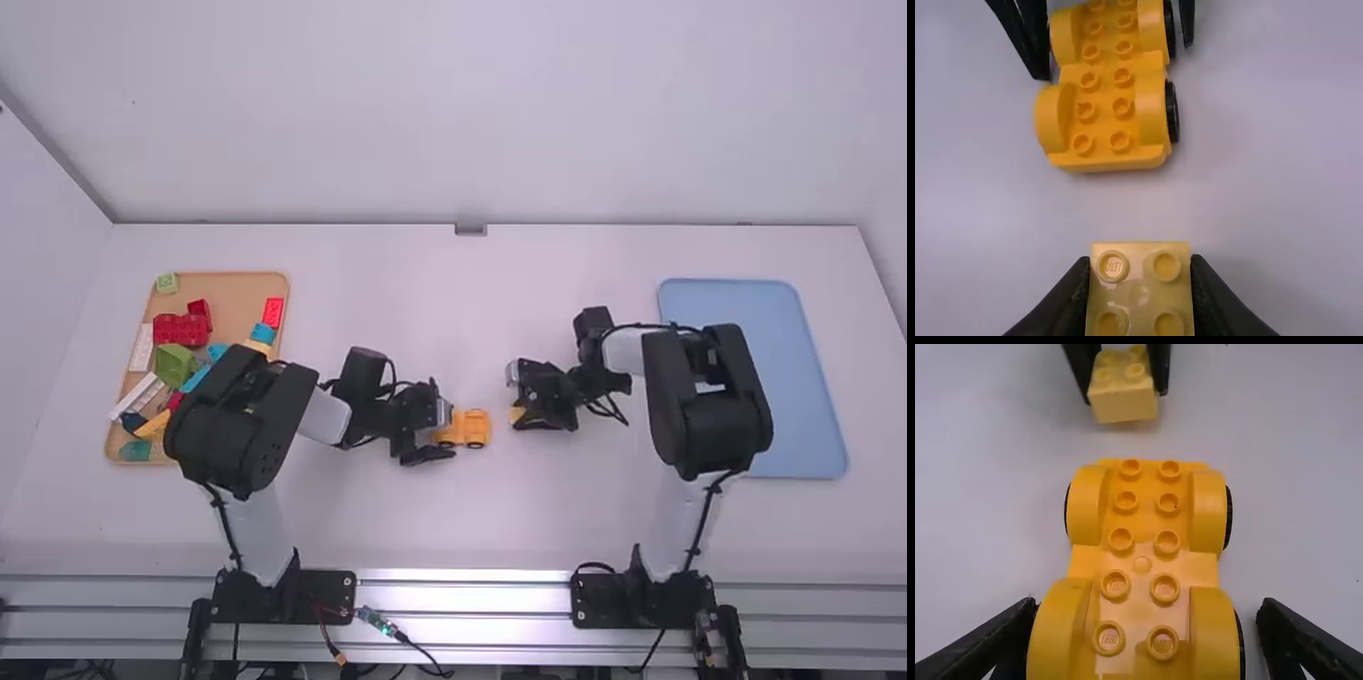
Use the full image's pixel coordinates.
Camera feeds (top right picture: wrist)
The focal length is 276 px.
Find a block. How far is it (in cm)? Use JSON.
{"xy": [1139, 293], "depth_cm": 8.1}
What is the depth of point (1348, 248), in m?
0.099
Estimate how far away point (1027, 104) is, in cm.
15.9
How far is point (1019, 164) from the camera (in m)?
0.145
